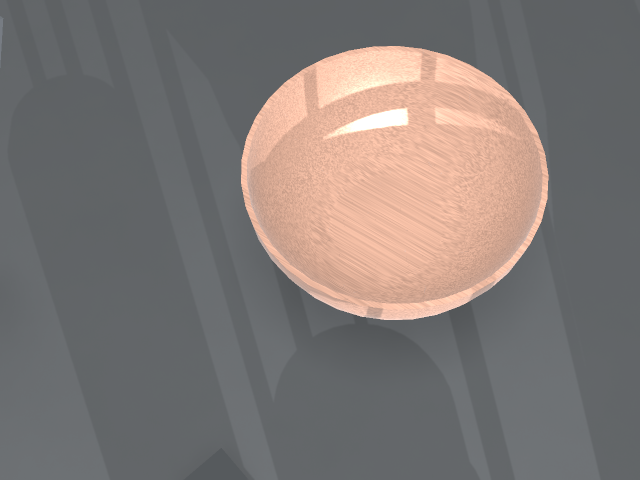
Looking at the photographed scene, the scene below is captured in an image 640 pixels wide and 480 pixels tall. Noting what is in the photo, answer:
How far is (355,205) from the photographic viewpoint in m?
0.557

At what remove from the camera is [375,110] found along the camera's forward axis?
0.560 meters

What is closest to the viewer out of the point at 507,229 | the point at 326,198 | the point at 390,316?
the point at 390,316

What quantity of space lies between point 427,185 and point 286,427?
16.5 centimetres

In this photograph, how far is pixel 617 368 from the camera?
51.5 centimetres

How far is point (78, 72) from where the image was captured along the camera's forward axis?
1.993ft

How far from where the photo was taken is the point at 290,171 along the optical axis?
1.791 ft

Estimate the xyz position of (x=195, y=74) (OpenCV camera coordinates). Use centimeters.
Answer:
(-7.9, -10.5, 60.6)

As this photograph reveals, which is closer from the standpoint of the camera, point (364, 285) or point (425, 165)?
point (364, 285)

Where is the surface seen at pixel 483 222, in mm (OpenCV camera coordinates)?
(92, -10, 539)

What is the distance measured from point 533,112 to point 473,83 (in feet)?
0.254

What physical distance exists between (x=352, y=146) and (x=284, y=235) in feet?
0.247

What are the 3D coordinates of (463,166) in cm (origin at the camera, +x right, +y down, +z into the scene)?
(8.3, -4.3, 55.5)

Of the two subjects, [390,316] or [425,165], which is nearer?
[390,316]

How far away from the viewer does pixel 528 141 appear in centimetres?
51.1

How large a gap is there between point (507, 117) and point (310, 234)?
12.7 cm

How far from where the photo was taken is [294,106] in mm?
536

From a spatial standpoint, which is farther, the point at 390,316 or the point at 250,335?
the point at 250,335

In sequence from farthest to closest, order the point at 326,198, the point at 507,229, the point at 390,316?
the point at 326,198
the point at 507,229
the point at 390,316

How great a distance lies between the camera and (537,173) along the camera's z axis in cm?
50.1

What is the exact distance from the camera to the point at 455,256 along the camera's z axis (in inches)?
21.19

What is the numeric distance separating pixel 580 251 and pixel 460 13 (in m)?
0.183

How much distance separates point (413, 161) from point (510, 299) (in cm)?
10.0
